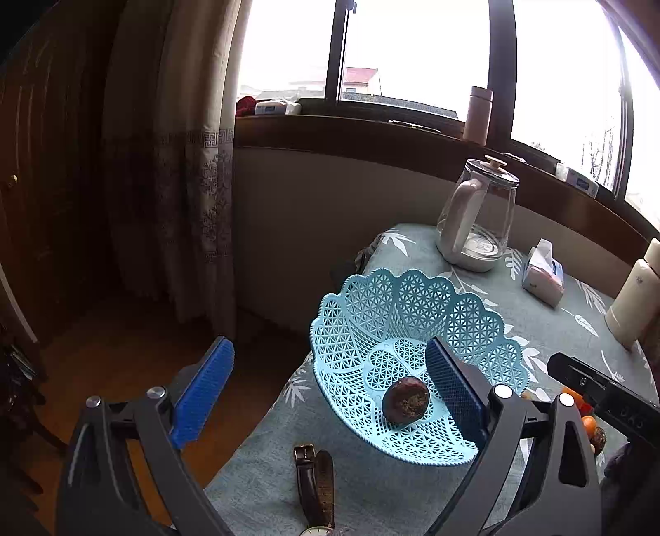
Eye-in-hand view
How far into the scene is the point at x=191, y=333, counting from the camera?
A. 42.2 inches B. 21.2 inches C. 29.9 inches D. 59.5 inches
A
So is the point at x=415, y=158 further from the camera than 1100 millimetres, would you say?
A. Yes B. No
B
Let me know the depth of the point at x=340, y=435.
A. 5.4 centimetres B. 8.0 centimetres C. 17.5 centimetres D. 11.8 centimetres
C
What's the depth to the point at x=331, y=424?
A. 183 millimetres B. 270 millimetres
A
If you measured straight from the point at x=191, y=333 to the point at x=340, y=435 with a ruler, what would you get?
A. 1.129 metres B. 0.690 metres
A
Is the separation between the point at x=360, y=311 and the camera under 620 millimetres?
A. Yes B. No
A
